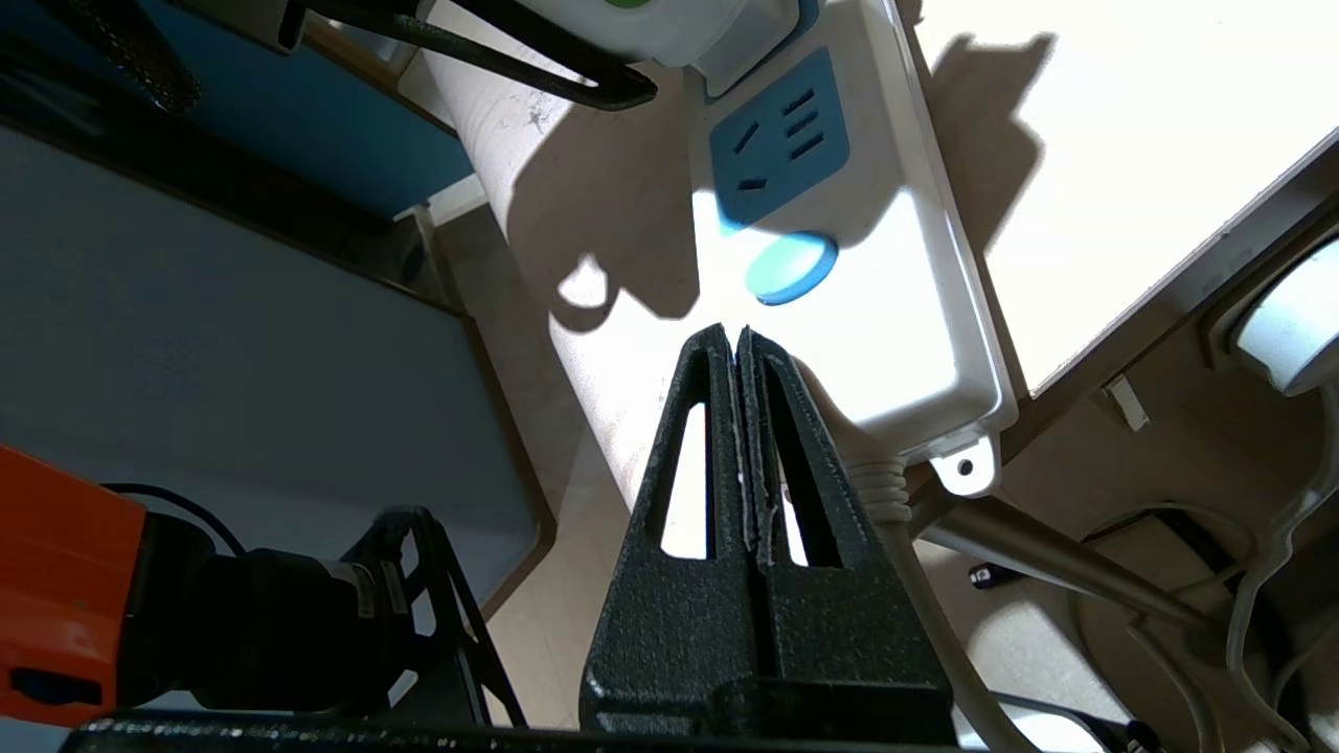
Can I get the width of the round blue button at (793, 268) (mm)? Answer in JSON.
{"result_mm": 17}

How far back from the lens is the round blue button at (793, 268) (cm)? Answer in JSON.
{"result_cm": 13.3}

